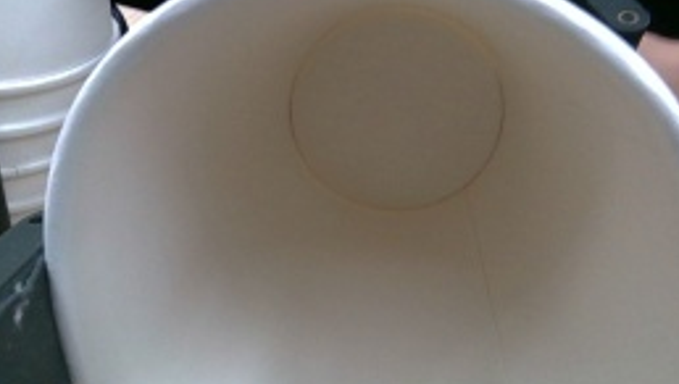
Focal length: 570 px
<question>Please estimate how far point (390,88) lies from point (117,101). In metres, please.</question>
<answer>0.083 metres</answer>
<question>Please estimate how far point (617,98) lies from point (572,380). In metres, please.</question>
<answer>0.042 metres</answer>
<question>Please estimate how far point (288,216) lies from point (535,143). In metres, please.</question>
<answer>0.058 metres</answer>
<question>Give me the range from the camera to point (390,88). In metres, please.</question>
<answer>0.139 metres</answer>
<question>What's the distance to point (617,98) from the camera position (metres)?</question>
<answer>0.065 metres</answer>
